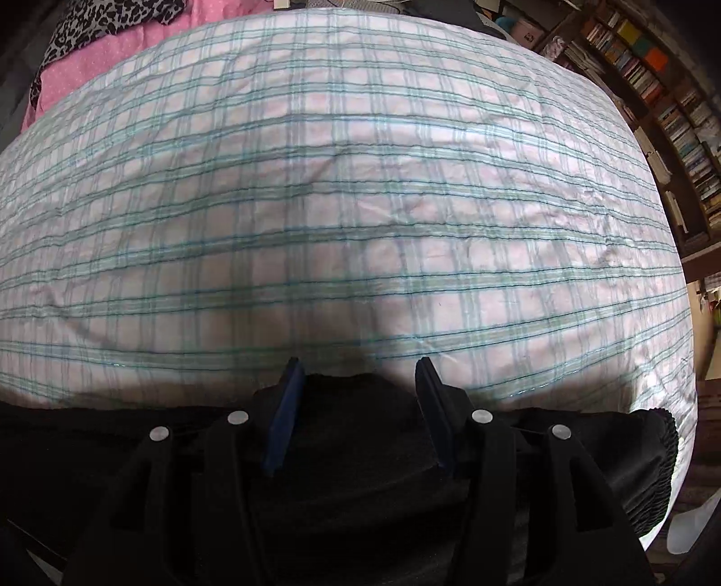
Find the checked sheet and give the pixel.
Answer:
(342, 203)

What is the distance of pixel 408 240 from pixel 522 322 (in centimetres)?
9.2

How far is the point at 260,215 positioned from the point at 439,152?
137 millimetres

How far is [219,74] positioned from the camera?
17.0 centimetres

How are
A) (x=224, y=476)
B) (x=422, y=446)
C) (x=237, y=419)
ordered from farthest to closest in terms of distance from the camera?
(x=422, y=446)
(x=237, y=419)
(x=224, y=476)

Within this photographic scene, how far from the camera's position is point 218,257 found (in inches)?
5.92

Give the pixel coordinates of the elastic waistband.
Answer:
(663, 455)

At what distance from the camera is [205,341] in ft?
0.450

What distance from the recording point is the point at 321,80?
180 mm

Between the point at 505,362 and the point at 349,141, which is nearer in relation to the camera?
the point at 505,362

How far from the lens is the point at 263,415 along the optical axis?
7.8 cm

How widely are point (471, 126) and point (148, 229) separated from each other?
10.39 inches

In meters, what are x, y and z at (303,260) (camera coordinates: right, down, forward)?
(-0.030, -0.020, 0.154)

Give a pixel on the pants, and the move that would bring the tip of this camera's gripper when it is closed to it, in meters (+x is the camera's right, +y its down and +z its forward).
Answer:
(352, 405), offset (-0.003, 0.019, 0.004)

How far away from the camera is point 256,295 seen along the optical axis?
0.481ft

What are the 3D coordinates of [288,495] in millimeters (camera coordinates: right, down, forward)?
(-33, 96, 106)

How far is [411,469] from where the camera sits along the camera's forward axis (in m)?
0.118

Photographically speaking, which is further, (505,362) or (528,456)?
(505,362)

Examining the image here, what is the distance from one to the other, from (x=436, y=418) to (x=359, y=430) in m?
0.055

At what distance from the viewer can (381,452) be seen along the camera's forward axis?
121 millimetres
